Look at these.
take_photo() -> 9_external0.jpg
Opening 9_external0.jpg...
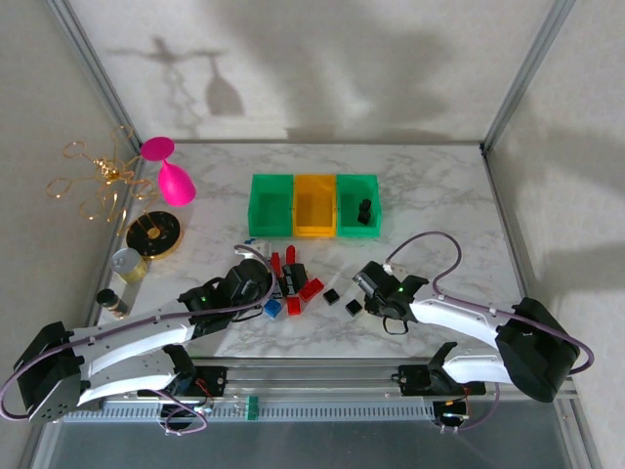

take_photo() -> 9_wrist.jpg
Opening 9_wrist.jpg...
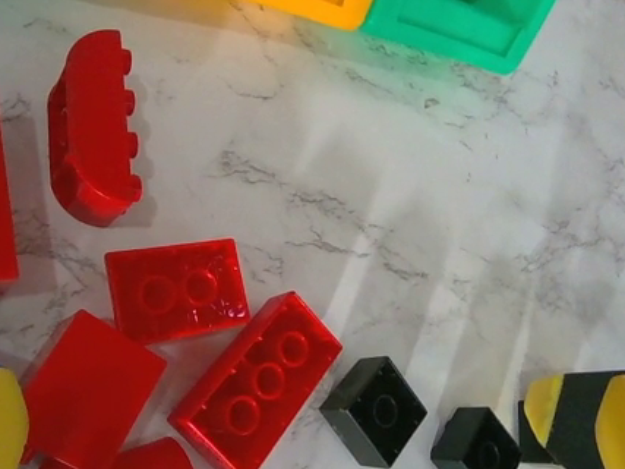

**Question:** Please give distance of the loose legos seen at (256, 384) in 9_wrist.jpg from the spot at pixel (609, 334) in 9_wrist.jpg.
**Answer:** Estimated: 11.1 inches.

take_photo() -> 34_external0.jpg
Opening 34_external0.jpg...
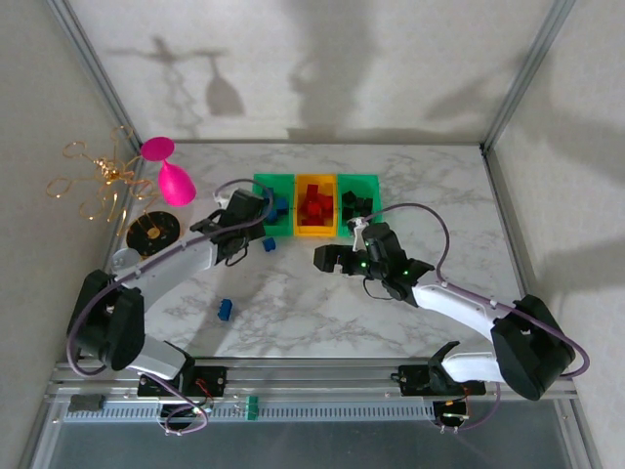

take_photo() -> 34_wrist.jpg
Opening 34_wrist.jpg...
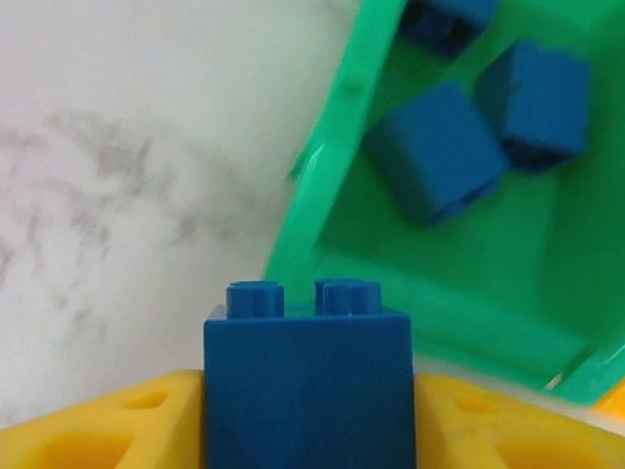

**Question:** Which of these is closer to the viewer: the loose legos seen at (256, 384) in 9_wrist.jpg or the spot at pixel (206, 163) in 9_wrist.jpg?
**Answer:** It's the loose legos seen at (256, 384) in 9_wrist.jpg.

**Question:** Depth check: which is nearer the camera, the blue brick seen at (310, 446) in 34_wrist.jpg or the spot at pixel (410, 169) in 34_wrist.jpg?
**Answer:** Looks like the blue brick seen at (310, 446) in 34_wrist.jpg.

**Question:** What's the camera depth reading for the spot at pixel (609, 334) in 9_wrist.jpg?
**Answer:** Maybe 15.2 inches.

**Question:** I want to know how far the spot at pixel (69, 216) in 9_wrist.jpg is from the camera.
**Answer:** Approximately 8.0 inches.

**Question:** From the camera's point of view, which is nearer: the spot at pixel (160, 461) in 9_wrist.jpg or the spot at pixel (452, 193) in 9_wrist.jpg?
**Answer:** The spot at pixel (160, 461) in 9_wrist.jpg.

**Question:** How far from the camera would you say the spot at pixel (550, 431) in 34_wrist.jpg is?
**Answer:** Roughly 2.8 inches from the viewpoint.

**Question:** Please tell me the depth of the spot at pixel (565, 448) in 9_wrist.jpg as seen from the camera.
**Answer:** That's 10.1 inches.

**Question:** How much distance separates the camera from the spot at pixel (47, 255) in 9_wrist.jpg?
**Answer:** 7.7 inches from the camera.

